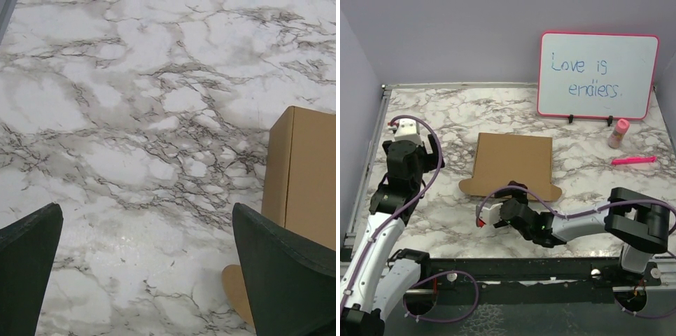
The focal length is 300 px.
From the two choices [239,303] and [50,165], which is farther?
[50,165]

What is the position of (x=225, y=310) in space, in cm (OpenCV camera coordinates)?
(6.2, 15.4, 32.6)

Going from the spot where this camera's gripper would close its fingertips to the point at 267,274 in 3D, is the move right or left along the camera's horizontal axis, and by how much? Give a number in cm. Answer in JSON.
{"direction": "right", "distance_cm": 4.5}

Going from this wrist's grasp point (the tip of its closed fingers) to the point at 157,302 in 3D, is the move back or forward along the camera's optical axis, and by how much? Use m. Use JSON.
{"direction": "forward", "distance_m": 0.175}

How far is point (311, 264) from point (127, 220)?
0.945ft

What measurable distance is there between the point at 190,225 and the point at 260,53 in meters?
0.27

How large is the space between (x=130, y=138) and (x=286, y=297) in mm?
317

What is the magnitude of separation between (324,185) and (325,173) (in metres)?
0.01

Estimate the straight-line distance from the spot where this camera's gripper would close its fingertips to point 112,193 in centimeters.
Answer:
21.8

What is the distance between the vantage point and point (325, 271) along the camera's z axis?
70 mm

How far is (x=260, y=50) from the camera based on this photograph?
0.45 m

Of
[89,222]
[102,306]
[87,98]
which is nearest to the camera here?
[102,306]

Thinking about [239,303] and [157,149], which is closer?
[239,303]

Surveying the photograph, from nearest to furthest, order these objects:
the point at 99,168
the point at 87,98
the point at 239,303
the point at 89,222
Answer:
the point at 239,303 < the point at 89,222 < the point at 99,168 < the point at 87,98

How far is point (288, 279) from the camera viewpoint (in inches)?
3.43

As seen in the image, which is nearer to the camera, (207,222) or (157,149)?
(207,222)

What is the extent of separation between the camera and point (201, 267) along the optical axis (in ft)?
1.11

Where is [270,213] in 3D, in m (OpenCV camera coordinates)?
(0.111, 0.049, 0.331)

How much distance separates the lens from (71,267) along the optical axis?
1.075 ft

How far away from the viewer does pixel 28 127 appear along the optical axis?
380 mm

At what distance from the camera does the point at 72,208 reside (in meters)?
0.35

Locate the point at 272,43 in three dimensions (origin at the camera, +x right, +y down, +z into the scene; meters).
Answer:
(0.154, -0.184, 0.453)

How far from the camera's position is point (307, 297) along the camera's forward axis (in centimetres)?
7.6

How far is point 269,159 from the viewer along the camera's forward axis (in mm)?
376

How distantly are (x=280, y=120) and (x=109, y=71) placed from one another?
23.3cm

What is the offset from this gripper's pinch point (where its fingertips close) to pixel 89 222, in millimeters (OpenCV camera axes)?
(-80, 42, 197)

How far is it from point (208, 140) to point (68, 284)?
23.7cm
